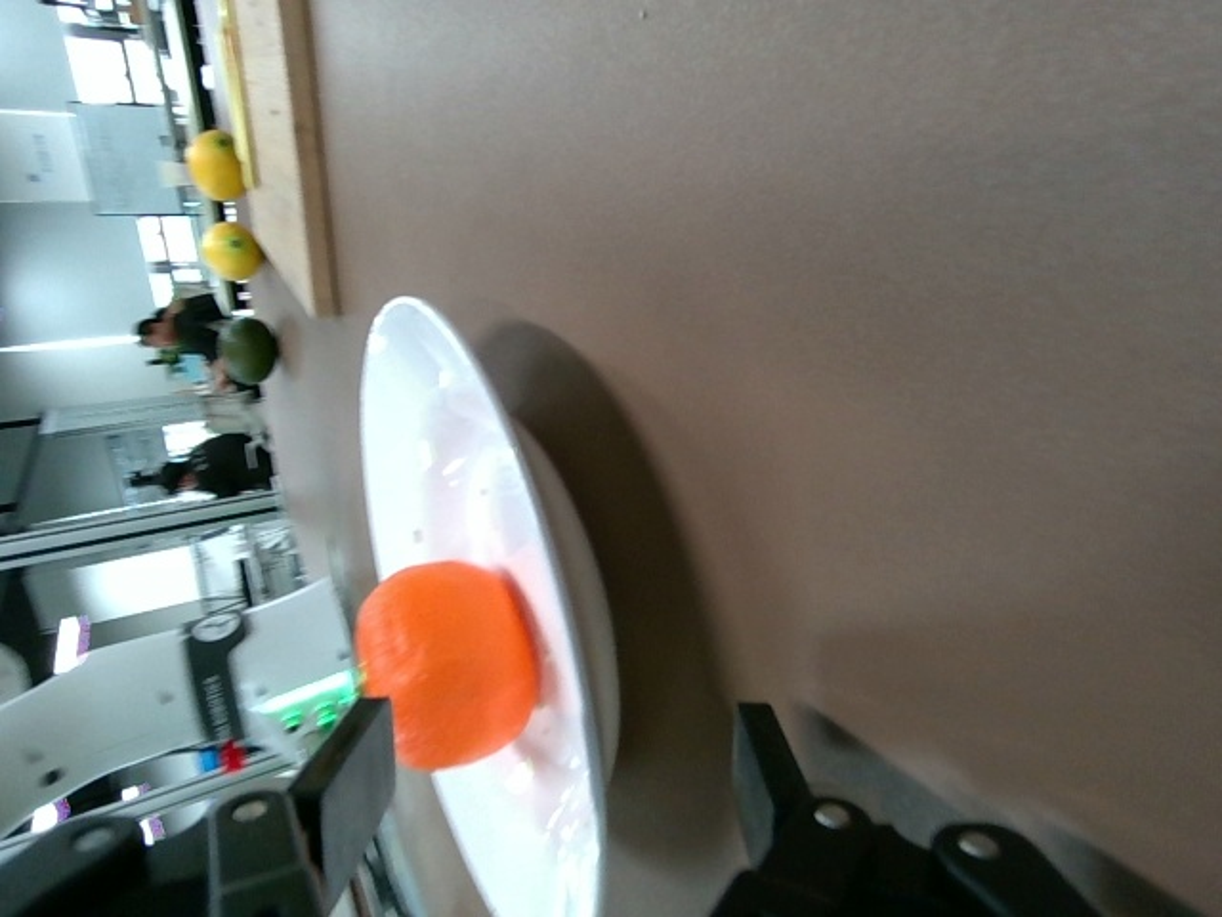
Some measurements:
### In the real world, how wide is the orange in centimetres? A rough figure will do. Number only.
6

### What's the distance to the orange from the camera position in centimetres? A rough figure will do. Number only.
24

